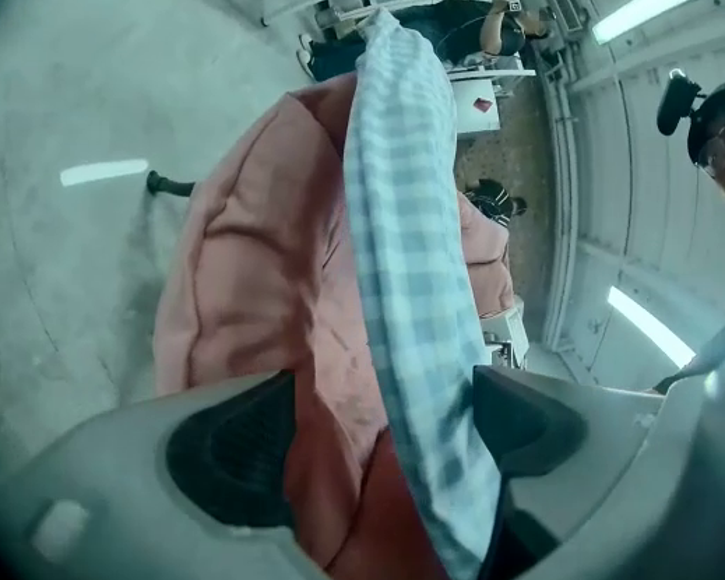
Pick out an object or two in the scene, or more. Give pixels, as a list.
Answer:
- garment (407, 266)

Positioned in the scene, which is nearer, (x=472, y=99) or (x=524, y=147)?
(x=472, y=99)

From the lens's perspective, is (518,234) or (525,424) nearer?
(525,424)

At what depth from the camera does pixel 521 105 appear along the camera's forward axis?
161.7cm

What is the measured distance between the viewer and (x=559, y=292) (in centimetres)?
235.8

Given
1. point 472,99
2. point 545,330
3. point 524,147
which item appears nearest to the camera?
point 472,99

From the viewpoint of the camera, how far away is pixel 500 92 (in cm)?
159.1

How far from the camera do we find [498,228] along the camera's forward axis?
1.959 ft

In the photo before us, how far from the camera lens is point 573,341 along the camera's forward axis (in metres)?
2.43

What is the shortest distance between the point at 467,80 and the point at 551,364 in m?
4.08

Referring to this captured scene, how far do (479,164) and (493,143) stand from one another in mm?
339

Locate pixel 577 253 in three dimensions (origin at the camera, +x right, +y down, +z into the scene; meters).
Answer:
(2.818, -0.402, 1.945)

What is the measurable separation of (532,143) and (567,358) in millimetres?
3313

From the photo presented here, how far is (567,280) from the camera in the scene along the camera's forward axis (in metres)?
2.17

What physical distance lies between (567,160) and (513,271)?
1.73 metres

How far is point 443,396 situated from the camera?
0.254 feet

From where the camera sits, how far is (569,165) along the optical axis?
155.2 cm

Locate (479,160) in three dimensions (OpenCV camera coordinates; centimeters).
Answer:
(147.2, -163.0, 211.9)
